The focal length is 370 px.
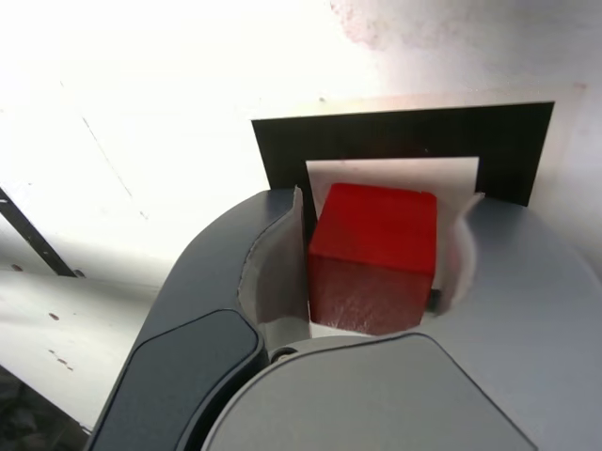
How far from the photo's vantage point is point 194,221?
0.606 ft

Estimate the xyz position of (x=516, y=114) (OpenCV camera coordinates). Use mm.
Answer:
(67, -34, 111)

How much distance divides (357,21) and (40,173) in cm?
17.9

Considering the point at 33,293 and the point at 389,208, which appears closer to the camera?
the point at 389,208

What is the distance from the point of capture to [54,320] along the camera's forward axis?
330 mm

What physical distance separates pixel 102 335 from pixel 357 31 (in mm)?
326

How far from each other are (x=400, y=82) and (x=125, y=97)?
10.6cm

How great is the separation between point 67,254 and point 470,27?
25.6 cm

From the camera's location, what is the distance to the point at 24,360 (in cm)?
44.6

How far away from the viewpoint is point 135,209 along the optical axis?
191 millimetres

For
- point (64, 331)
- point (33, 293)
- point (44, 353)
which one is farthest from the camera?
point (44, 353)

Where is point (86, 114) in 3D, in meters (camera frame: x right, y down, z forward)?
(-0.091, -0.048, 0.157)

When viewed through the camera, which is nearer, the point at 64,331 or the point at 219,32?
the point at 219,32

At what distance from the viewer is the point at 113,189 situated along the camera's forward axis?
0.18 metres

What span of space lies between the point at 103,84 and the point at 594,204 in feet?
0.61

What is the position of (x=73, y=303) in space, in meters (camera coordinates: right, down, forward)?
(-0.180, 0.062, 0.292)

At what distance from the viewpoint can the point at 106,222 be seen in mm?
206

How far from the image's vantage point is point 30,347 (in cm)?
40.4

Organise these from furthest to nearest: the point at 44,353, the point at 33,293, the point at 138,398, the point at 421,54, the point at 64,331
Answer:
1. the point at 44,353
2. the point at 64,331
3. the point at 33,293
4. the point at 421,54
5. the point at 138,398

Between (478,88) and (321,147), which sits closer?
(478,88)

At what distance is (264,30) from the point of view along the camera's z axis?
11.5cm

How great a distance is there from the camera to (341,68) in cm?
11.6
